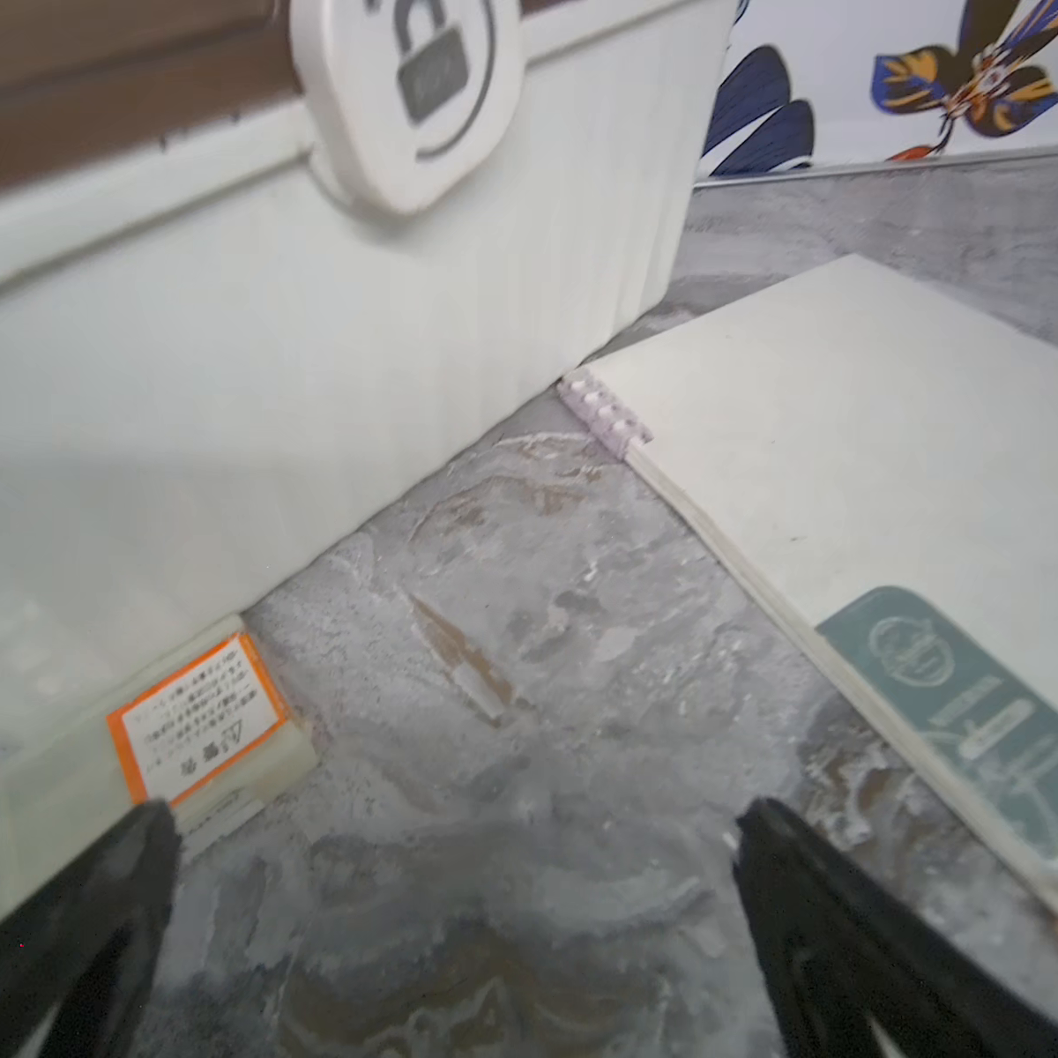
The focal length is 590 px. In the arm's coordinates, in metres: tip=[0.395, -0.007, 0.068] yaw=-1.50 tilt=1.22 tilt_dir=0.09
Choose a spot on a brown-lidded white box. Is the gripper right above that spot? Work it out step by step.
Brown-lidded white box: pixel (177, 368)
Where the gripper would land: (480, 919)
Offset right in the image ≈ -0.057 m
Offset up in the image ≈ 0.075 m
Image right, in the arm's axes = (cos(yaw), sin(yaw)) = (cos(-1.50), sin(-1.50)) = (0.071, -0.997)
Image up, in the arm's axes = (-sin(yaw), cos(yaw)) = (0.997, 0.071)
Move = offset right · image right + offset up · image up = -0.057 · (0.071, -0.997) + 0.075 · (0.997, 0.071) = (0.071, 0.062) m
New position = tip + move = (0.395, -0.007) + (0.071, 0.062) = (0.466, 0.055) m
Length of the move = √(0.071² + 0.062²) = 0.094 m
Lined up (within 0.02 m)? 0.094 ≥ 0.02, so no
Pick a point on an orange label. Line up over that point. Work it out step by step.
Orange label: pixel (195, 725)
Where the gripper would land: (480, 919)
Offset right in the image ≈ -0.074 m
Offset up in the image ≈ 0.039 m
Image right, in the arm's axes = (cos(yaw), sin(yaw)) = (cos(-1.50), sin(-1.50)) = (0.071, -0.997)
Image up, in the arm's axes = (-sin(yaw), cos(yaw)) = (0.997, 0.071)
Move = offset right · image right + offset up · image up = -0.074 · (0.071, -0.997) + 0.039 · (0.997, 0.071) = (0.034, 0.077) m
New position = tip + move = (0.395, -0.007) + (0.034, 0.077) = (0.429, 0.070) m
Length of the move = √(0.034² + 0.077²) = 0.084 m
Lined up before the move (within 0.02 m)? 0.084 ≥ 0.02, so no
